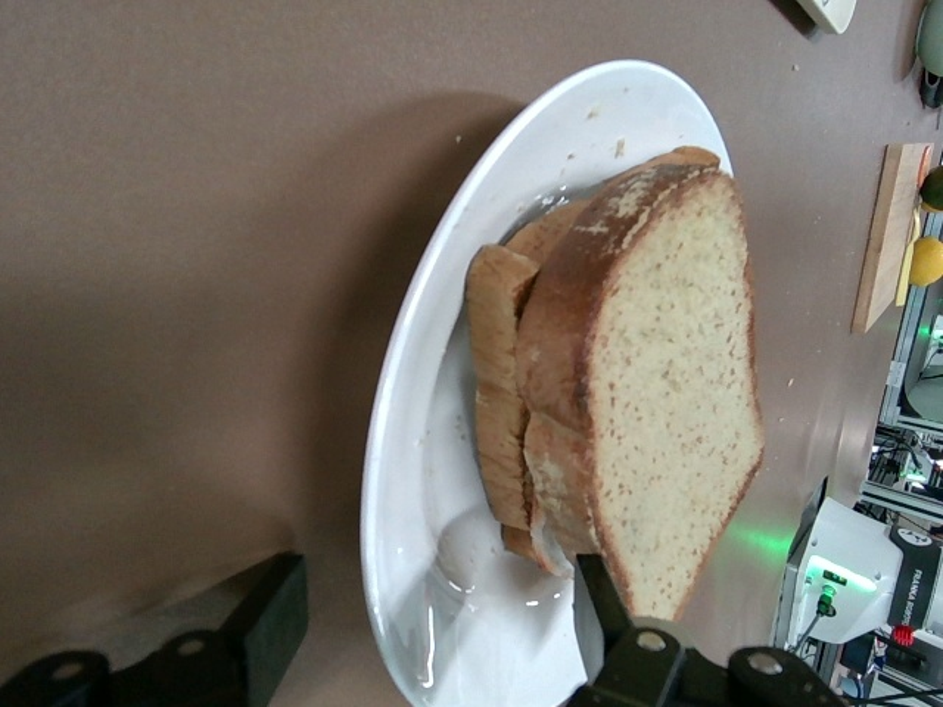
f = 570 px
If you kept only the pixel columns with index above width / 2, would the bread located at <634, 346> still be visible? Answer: Yes.
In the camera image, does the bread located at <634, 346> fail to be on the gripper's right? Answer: No.
